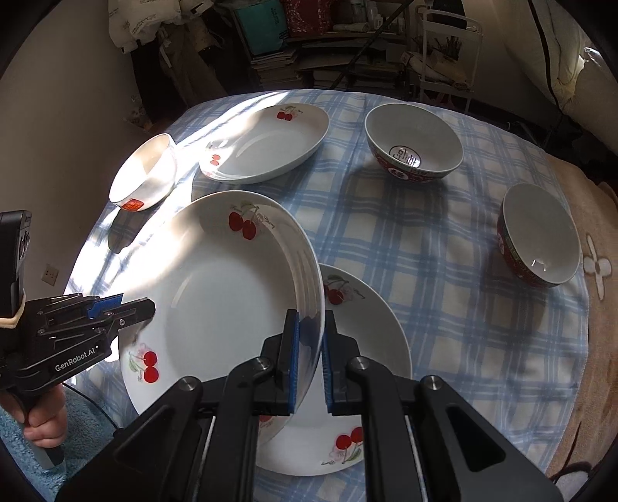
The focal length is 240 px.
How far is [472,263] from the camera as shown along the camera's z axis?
7.57 inches

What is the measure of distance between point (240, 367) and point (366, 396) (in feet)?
0.14

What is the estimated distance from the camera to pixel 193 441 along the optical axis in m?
0.05

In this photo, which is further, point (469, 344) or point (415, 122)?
point (415, 122)

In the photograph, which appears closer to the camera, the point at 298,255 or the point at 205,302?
the point at 298,255

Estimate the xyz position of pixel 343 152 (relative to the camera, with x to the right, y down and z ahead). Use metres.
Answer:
(0.045, -0.132, 0.281)

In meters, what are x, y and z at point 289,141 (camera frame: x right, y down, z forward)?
(-0.026, -0.162, 0.309)

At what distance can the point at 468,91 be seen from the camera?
490 millimetres

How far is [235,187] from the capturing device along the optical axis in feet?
0.95

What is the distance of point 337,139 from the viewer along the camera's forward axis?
29.5 centimetres

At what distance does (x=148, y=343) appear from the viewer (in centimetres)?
16.0

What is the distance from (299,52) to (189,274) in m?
1.07

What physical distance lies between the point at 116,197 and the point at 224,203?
10.55 inches

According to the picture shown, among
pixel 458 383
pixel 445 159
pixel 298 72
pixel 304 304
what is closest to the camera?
pixel 304 304

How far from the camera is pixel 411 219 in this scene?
0.23 metres

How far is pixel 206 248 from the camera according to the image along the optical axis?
182 mm

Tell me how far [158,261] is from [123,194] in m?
0.23
